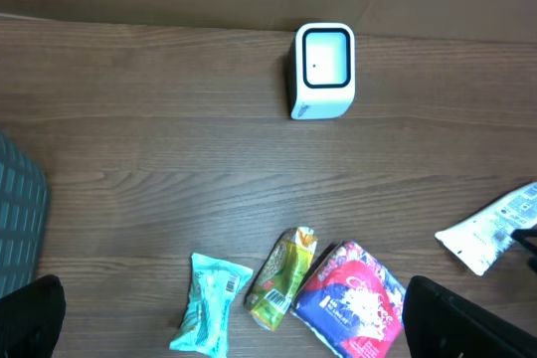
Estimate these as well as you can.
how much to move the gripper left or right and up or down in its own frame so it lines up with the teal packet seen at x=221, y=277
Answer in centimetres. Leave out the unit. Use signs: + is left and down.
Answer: [+1.1, +23.5]
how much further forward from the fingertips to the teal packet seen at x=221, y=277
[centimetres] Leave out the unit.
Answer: 25.9
